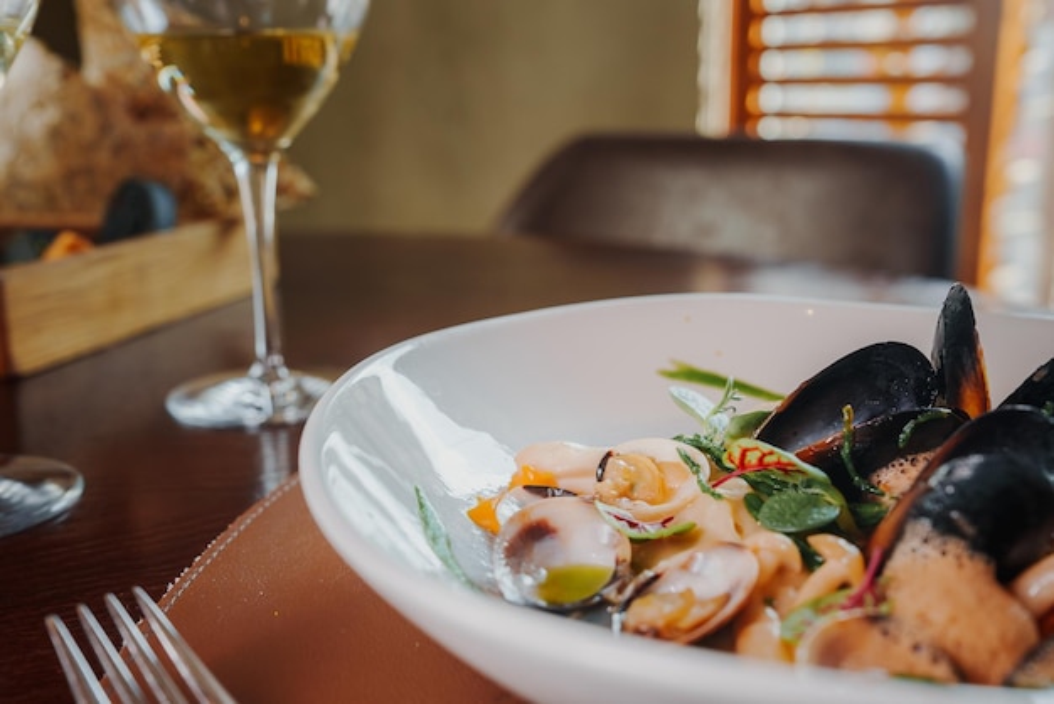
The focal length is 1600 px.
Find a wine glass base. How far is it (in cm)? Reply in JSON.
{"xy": [246, 400], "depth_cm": 72.6}
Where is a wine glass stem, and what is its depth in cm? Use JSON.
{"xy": [261, 258], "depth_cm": 75.7}
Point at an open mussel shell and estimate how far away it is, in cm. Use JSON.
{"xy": [854, 389], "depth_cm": 53.1}
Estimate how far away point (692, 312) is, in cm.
61.6
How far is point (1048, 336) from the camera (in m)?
0.581
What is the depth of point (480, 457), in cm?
55.0
